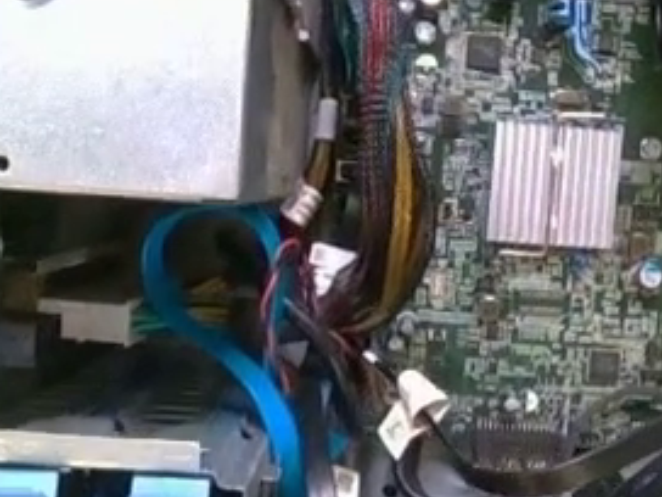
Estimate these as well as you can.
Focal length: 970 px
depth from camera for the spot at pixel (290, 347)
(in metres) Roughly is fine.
0.26 metres

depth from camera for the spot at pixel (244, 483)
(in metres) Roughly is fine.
0.21 metres

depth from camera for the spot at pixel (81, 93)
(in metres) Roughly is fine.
0.19 metres

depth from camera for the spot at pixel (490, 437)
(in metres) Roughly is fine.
0.33 metres

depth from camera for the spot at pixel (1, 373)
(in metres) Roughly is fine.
0.23 metres

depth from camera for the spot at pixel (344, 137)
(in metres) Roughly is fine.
0.33 metres

